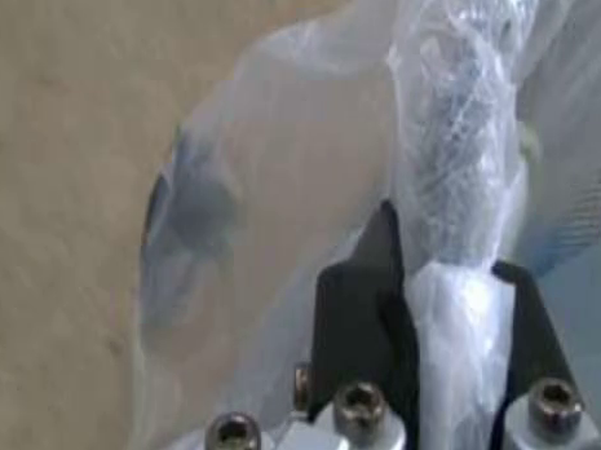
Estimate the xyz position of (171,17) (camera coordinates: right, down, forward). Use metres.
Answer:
(-0.095, -0.116, 0.485)

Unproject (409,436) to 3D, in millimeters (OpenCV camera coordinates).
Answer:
(18, 26, 101)

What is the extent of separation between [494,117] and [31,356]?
32.3cm

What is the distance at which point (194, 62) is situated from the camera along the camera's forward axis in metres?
0.48

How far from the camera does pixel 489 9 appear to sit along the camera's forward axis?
5.11 inches

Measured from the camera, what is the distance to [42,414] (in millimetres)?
363

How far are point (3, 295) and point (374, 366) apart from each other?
1.066ft

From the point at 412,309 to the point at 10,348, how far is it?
0.32m

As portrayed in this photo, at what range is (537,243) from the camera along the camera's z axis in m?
0.21

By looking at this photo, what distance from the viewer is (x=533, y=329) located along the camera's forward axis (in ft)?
0.35

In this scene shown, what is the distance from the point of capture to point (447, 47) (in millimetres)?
125

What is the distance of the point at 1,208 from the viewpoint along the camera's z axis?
0.39m

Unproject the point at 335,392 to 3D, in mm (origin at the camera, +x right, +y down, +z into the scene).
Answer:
(6, 20, 100)

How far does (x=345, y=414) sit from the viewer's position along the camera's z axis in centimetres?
9.3

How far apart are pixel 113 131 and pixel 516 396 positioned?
14.88 inches

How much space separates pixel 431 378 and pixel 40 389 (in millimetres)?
318

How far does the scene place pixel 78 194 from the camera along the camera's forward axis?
412 millimetres

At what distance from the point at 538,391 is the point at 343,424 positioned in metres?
0.03
